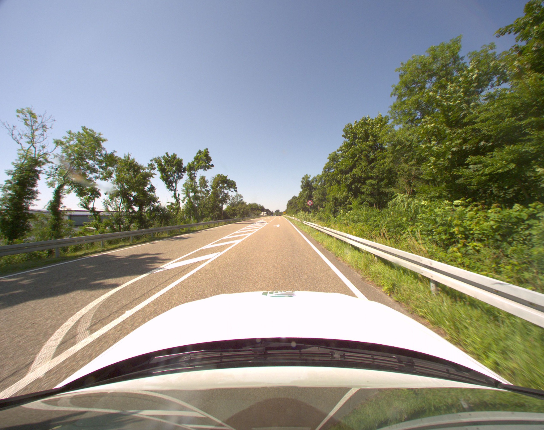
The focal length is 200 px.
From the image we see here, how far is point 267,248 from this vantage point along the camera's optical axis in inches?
353

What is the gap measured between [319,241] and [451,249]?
5.58 m

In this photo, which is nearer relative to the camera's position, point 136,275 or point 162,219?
point 136,275

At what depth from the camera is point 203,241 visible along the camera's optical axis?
12.0 m

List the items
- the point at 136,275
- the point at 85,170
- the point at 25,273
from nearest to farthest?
the point at 136,275
the point at 25,273
the point at 85,170

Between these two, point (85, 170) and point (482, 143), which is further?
point (85, 170)

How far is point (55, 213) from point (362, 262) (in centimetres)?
1678

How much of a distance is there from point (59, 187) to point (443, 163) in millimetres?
19675

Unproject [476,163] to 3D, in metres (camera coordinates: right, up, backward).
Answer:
(6.59, 1.64, -6.68)

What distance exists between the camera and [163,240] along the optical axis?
13.2 m

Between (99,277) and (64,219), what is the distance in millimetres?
11162

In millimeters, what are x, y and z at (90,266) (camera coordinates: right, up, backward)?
(-5838, -1654, -6414)

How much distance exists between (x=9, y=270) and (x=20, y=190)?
7.23 meters

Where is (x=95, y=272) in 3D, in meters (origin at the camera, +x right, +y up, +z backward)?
(-5.05, -1.63, -5.69)

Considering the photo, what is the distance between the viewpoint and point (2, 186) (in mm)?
9973

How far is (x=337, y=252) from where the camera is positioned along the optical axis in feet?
23.2

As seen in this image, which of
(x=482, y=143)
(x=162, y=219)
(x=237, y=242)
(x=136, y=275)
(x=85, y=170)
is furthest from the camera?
(x=162, y=219)

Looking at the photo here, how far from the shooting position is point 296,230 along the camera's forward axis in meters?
18.3

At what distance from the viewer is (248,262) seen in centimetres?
643

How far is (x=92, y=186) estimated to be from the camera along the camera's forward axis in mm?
14890

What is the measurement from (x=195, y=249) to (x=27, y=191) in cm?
976

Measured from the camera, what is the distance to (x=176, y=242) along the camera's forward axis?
11.8 metres

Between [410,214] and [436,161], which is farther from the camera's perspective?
[410,214]
